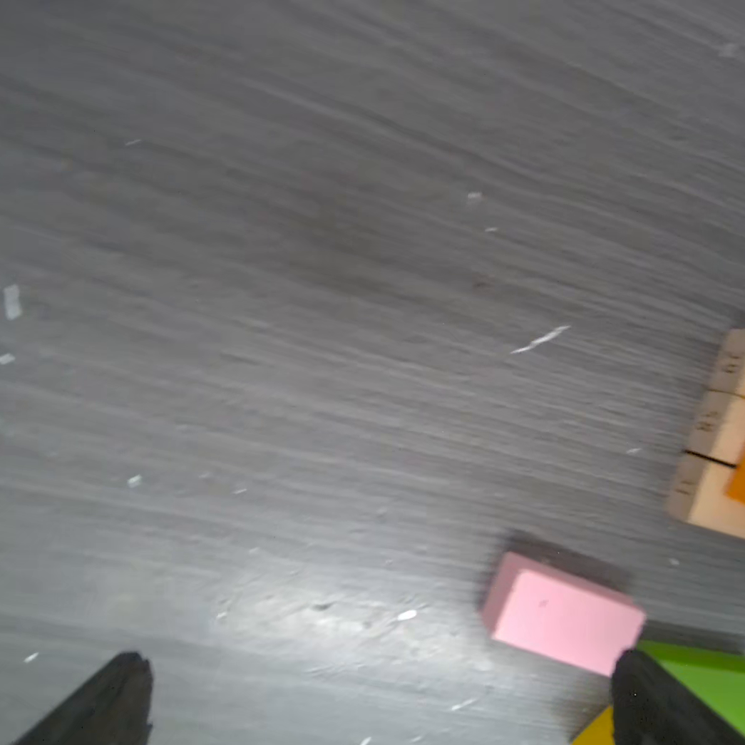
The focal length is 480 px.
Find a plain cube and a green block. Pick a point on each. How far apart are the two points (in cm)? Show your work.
Plain cube: pixel (550, 613), depth ~ 18.8 cm
Green block: pixel (726, 679), depth ~ 20.5 cm
Offset across the image ~ 8.8 cm
Depth offset = 20.5 - 18.8 = 1.7 cm
Total distance = sqrt(offset across the image**2 + depth offset**2) = sqrt(8.8**2 + 1.7**2) = 9.0 cm
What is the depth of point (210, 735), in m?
0.190
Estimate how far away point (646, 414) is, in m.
0.199
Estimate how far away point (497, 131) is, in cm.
17.3
